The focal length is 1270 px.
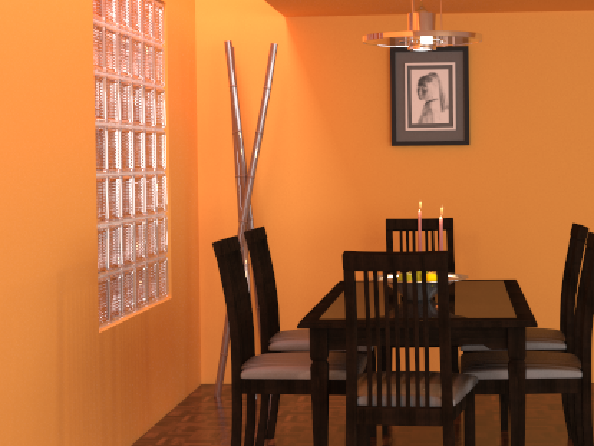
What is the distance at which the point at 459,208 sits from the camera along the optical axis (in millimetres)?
5857

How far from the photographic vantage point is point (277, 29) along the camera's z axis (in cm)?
592

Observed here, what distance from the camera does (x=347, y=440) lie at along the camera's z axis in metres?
3.47

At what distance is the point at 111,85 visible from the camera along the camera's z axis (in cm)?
459

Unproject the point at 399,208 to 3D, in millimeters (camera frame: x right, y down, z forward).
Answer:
(478, -67, 5890)

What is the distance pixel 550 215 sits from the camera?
581cm

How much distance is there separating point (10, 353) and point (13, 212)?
383mm

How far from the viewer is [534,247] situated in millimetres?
5822

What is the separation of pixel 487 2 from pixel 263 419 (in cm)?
207

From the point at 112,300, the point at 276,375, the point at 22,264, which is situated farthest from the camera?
the point at 112,300

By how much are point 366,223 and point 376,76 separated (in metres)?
0.68

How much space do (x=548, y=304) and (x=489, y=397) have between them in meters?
0.59

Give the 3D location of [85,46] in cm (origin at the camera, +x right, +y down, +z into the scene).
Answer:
(-69, -58, 423)

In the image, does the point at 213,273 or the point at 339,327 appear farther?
the point at 213,273

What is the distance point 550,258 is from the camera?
19.1ft

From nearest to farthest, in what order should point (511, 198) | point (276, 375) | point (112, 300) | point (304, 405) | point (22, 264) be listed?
point (22, 264)
point (276, 375)
point (112, 300)
point (304, 405)
point (511, 198)

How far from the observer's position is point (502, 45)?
5.79 metres

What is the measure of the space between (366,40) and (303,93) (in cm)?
143

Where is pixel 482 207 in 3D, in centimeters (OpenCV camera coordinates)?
(86, -7, 584)

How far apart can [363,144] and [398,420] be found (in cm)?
262

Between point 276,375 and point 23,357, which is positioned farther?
point 276,375

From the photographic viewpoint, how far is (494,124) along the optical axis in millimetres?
5817
